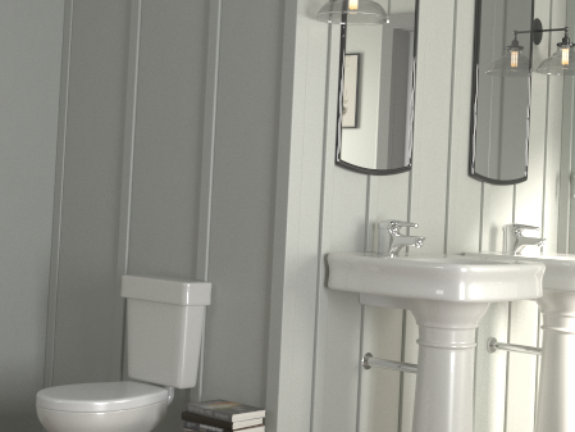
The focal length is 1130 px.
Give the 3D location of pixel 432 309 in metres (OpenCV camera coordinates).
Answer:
(0.45, 0.29, 3.53)

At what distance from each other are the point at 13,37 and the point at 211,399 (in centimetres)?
151

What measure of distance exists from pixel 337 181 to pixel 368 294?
40 centimetres

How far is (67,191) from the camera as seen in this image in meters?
4.25

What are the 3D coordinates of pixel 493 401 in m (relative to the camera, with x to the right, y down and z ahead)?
(0.81, 0.73, 4.49)

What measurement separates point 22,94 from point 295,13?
1208 mm

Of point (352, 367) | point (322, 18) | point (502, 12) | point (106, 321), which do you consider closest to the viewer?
point (322, 18)

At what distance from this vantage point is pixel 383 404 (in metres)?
3.94

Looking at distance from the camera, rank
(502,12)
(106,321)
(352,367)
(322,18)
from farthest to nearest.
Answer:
(502,12)
(106,321)
(352,367)
(322,18)

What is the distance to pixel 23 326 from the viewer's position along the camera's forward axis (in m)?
4.22

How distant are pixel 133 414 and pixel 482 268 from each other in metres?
1.15

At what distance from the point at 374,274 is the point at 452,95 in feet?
3.25

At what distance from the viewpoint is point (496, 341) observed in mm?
4442

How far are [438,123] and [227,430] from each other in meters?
1.41

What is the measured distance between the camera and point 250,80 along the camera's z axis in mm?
3640

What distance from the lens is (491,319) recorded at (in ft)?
14.6

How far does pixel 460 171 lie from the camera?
4248 mm

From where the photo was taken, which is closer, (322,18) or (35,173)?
(322,18)

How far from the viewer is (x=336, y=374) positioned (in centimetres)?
374

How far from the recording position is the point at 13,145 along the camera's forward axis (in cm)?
414

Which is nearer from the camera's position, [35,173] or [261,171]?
[261,171]

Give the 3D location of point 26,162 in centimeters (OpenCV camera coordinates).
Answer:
(-96, -20, 419)

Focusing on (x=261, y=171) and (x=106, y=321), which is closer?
(x=261, y=171)
